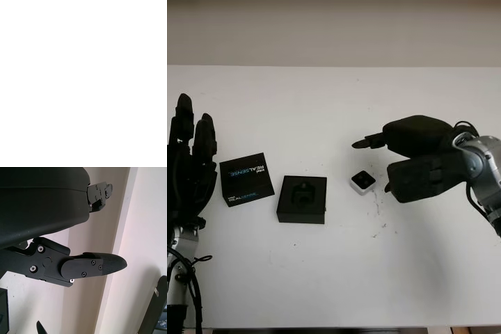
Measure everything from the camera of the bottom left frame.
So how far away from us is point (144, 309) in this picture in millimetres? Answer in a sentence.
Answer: Seen from the camera, point (144, 309) lies at a depth of 239 millimetres.
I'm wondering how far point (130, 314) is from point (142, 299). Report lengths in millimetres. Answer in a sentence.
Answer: The straight-line distance between point (142, 299) and point (130, 314) is 38 millimetres.
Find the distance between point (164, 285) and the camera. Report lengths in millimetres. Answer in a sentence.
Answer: Relative to the camera, point (164, 285) sits at a depth of 198 millimetres.
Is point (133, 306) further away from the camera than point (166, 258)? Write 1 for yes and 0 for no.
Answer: 1
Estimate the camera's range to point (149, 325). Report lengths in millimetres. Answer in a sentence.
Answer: Point (149, 325) lies at roughly 225 millimetres from the camera.
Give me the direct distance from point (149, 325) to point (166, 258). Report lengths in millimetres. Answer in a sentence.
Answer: A straight line from point (149, 325) to point (166, 258) would be 113 millimetres long.
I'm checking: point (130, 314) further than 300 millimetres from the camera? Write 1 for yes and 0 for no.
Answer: 0
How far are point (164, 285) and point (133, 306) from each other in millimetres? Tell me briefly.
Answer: Straight-line distance, point (164, 285) to point (133, 306): 67 millimetres.
